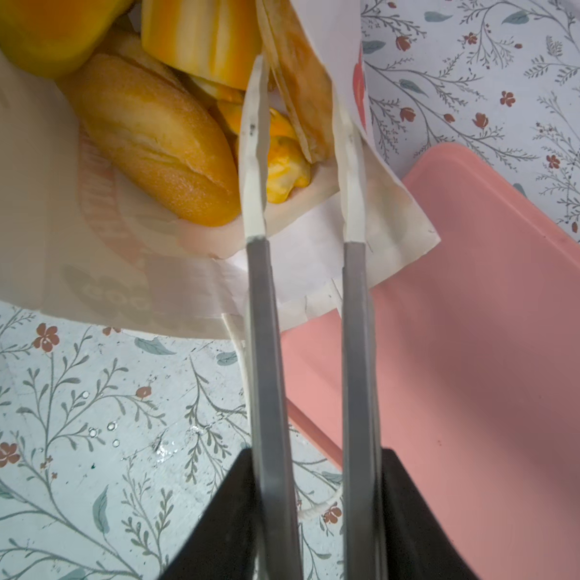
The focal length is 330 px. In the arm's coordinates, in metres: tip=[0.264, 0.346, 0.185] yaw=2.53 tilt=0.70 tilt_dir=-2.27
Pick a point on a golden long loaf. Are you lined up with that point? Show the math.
Golden long loaf: pixel (154, 136)
Where the gripper would land if lowered straight down: (300, 402)
Gap right in the picture: about -0.082 m
Gap up in the picture: about 0.140 m
Picture right, in the arm's axes = (cos(yaw), sin(yaw)) = (cos(2.53), sin(2.53)) = (-0.819, 0.574)
Picture up, in the arm's axes = (-sin(yaw), cos(yaw)) = (-0.574, -0.819)
Move = gap right * picture right + gap up * picture up = -0.082 * (-0.819, 0.574) + 0.140 * (-0.574, -0.819) = (-0.013, -0.162) m
Goal = tip + move = (0.264, 0.346) + (-0.013, -0.162) = (0.251, 0.184) m
Distance to move = sqrt((-0.013)^2 + (-0.162)^2) = 0.163 m
Lined up (within 0.02 m)? 0.163 >= 0.02, so no
